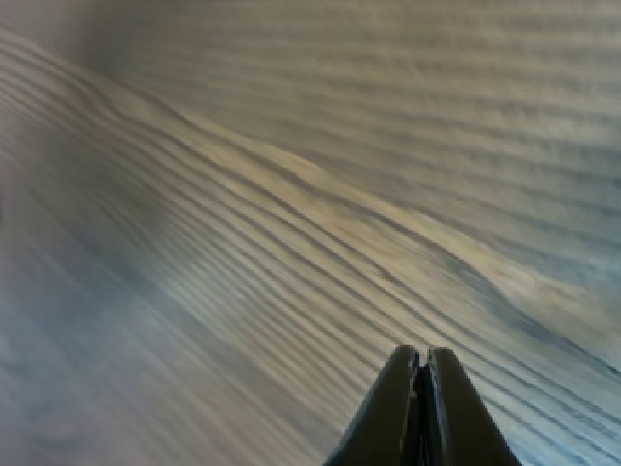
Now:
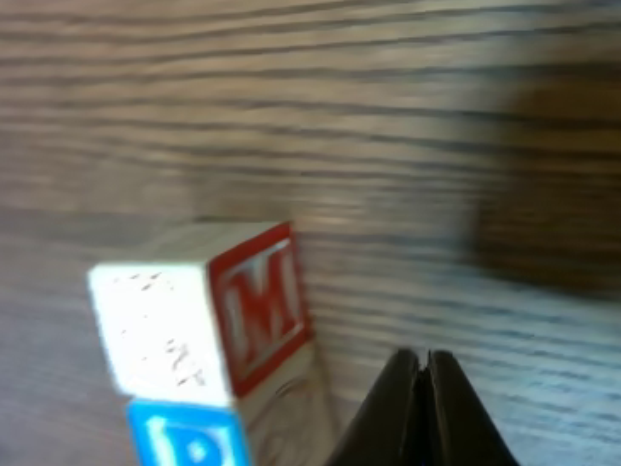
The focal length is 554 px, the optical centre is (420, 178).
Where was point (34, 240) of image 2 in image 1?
[264, 404]
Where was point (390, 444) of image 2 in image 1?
on the gripper
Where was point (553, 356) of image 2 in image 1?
out of view
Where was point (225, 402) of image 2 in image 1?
out of view
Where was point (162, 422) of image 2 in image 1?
out of view
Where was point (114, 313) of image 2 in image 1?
out of view
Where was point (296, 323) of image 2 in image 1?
out of view
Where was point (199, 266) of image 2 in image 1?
out of view
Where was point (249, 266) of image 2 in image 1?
out of view
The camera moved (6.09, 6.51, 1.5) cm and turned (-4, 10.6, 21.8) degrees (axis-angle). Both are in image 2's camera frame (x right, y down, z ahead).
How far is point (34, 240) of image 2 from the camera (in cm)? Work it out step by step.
Match in image 1: (264, 404)
Lens distortion: small
Without the rotation = (264, 404) rotated by (4, -10.6, -21.8) degrees = (249, 434)
Shift in x = 249 − 34 = 215 px
Pixels from centre = 249 − 420 = -171 px
Depth = (focal length × move right − pixels from centre × move ahead) ÷ shift = (554 × 6.09 − (-171) × 1.5) ÷ 215 = (3373.86 − (-256.5)) ÷ 215 = 3630.36 ÷ 215 = 16.9 cm
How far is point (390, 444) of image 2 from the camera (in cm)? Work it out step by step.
Match in image 1: it moves with the camera, so can't triangulate
Depth by eye ≈ 6.2 cm
